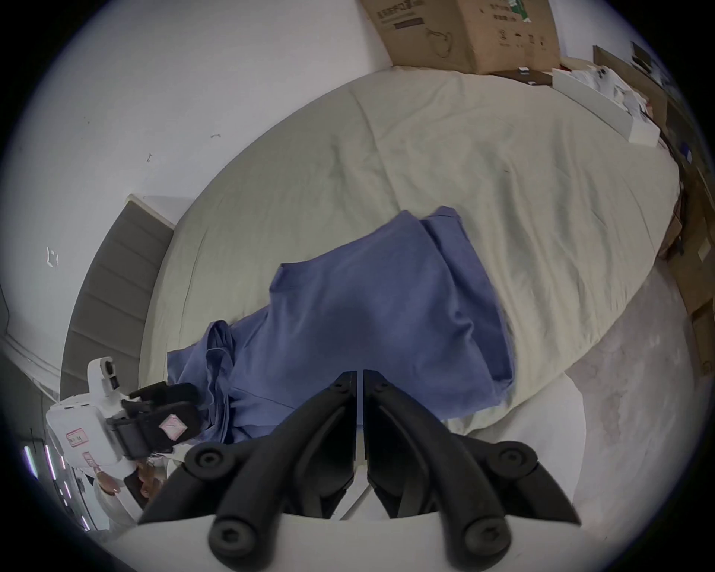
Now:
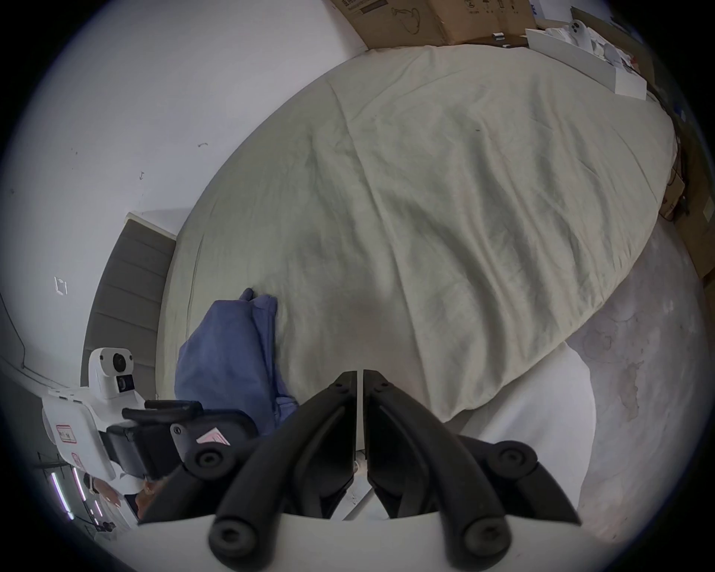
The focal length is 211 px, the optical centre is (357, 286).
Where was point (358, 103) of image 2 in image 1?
[387, 121]
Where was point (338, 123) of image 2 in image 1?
[365, 138]
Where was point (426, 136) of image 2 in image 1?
[457, 170]
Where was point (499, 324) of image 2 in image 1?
[514, 355]
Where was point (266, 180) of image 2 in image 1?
[284, 183]
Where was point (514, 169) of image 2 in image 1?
[536, 215]
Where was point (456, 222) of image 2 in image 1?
[483, 260]
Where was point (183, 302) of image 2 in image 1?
[178, 295]
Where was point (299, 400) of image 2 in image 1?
hidden
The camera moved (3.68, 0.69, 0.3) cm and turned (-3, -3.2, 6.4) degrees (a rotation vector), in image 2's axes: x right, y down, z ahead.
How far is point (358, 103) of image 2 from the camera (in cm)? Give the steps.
Match in image 1: (387, 121)
Lens distortion: too large to triangulate
Depth ≈ 30.7 cm
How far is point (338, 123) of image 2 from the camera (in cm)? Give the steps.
Match in image 1: (365, 138)
Lens distortion: too large to triangulate
Depth ≈ 30.9 cm
